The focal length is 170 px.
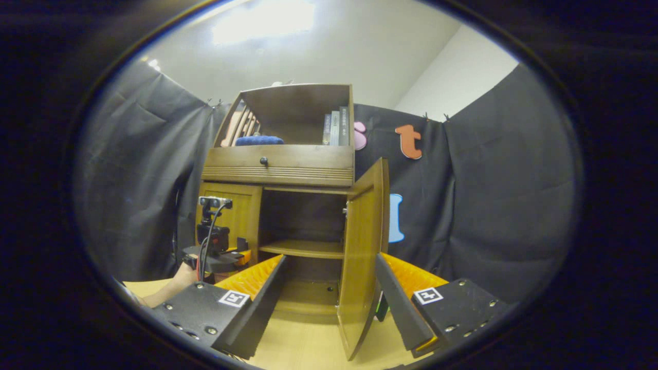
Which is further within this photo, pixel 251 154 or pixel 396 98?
pixel 396 98

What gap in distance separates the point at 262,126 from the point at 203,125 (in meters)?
0.474

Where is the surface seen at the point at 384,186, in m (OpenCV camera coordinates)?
(0.066, -0.004, 0.193)

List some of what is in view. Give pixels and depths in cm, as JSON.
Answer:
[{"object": "round knob", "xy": [263, 161], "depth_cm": 47.8}, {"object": "wooden shoe cabinet", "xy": [280, 172], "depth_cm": 48.3}, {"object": "blue cloth", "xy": [259, 140], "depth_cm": 54.5}]

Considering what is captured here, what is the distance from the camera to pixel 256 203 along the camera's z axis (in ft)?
1.539

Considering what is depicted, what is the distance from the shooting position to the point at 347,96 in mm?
719

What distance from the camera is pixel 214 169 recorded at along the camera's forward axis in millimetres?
478

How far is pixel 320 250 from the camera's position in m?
0.532

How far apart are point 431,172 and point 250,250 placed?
1072mm

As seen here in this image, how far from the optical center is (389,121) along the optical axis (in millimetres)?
1023

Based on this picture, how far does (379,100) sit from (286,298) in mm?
2903

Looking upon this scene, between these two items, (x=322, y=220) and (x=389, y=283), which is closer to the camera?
(x=389, y=283)

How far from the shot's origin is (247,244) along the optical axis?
16.80 inches

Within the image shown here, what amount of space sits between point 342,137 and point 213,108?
115.3 centimetres

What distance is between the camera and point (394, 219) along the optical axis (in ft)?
2.772

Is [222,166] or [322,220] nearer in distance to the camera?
[222,166]

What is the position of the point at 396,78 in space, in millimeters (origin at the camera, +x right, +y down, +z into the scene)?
(952, -1792, 1699)

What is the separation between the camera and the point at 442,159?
3.062 ft
